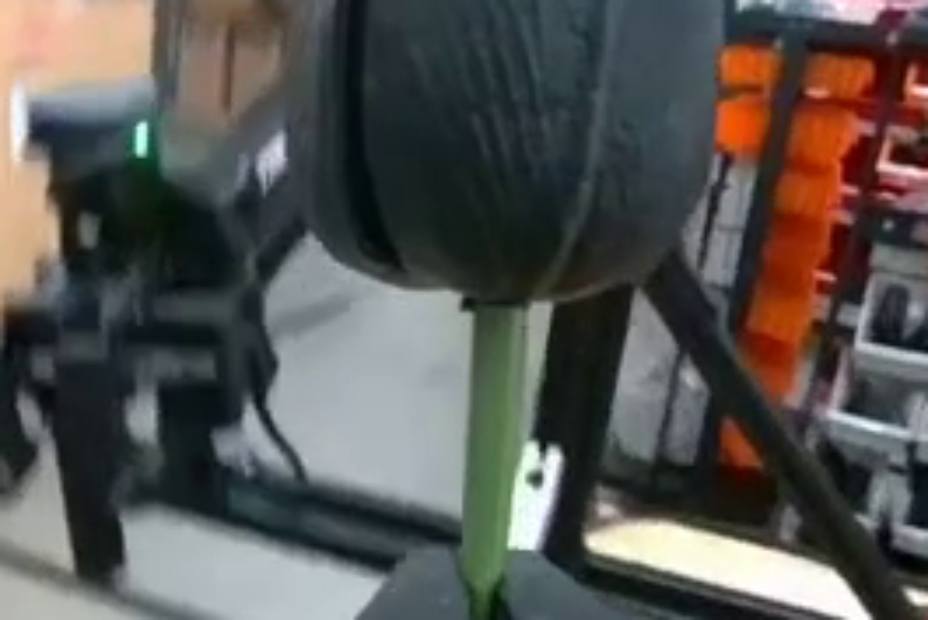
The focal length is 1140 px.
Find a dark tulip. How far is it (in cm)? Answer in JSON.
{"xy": [502, 82], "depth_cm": 8.4}
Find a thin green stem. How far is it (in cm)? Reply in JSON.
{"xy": [502, 341], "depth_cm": 9.7}
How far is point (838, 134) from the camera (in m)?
2.27
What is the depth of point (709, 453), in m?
2.44
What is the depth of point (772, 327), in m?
2.44
